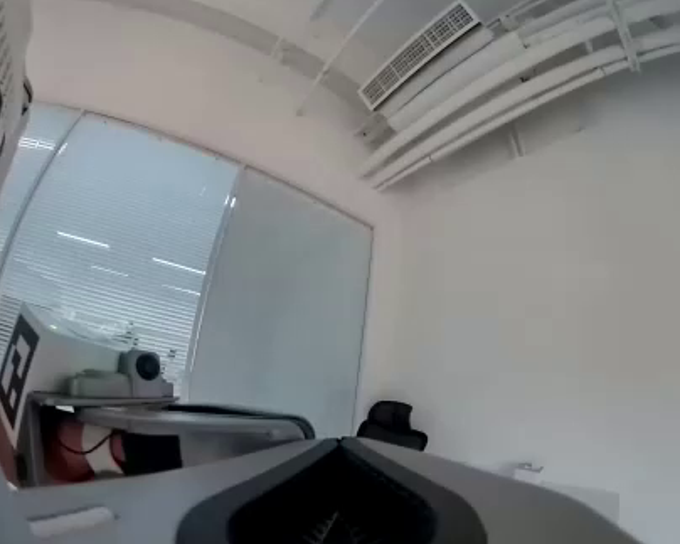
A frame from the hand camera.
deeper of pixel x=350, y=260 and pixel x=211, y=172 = Pixel x=350, y=260.
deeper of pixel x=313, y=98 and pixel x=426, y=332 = Pixel x=313, y=98.
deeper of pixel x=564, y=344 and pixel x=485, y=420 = Pixel x=485, y=420.
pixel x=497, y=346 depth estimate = 5 feet.
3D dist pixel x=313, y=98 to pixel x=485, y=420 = 10 feet.
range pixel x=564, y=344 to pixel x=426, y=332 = 3 feet.
